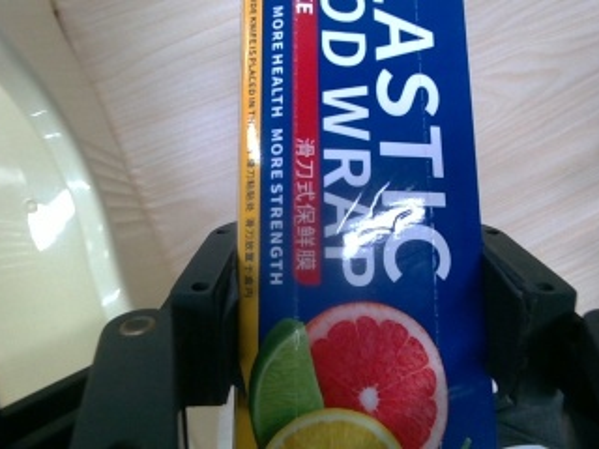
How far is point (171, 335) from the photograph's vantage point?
0.218 ft

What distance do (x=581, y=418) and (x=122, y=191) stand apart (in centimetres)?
27.6

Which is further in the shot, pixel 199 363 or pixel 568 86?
pixel 568 86

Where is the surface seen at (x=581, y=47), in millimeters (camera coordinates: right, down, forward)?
(248, -156, 346)

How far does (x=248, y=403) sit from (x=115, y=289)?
0.339 feet

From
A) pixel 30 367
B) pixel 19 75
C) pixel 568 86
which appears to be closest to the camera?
pixel 19 75

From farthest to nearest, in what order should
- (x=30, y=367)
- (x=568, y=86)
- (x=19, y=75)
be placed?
1. (x=568, y=86)
2. (x=30, y=367)
3. (x=19, y=75)

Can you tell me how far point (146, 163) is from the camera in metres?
0.300

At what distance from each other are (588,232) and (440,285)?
36.1 cm

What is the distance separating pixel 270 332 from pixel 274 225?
0.071 feet

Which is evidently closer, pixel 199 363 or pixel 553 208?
pixel 199 363

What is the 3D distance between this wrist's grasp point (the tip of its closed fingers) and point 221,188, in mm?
211

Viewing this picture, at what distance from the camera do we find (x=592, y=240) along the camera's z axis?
1.185 feet

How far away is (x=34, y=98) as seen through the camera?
147mm

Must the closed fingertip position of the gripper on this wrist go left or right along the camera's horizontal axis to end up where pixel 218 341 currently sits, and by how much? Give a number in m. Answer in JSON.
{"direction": "left", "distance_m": 0.028}

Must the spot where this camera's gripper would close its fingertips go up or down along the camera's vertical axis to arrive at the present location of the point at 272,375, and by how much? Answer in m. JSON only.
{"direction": "down", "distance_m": 0.022}

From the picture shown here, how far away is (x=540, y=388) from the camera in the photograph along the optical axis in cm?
7.5

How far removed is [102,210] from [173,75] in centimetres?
16.8

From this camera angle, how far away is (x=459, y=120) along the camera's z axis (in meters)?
0.093

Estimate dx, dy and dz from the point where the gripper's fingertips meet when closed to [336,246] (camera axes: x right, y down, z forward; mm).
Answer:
(-6, -3, -28)

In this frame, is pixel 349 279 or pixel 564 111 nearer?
pixel 349 279

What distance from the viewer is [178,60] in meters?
0.298

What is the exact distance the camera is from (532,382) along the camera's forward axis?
7.5cm

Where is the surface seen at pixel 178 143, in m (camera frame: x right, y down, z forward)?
(-0.089, -0.060, 0.302)

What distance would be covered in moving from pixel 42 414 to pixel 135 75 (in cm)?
27.9

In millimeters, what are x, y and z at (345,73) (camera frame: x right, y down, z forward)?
(11, -34, 93)

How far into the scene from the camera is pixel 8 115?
0.285 m
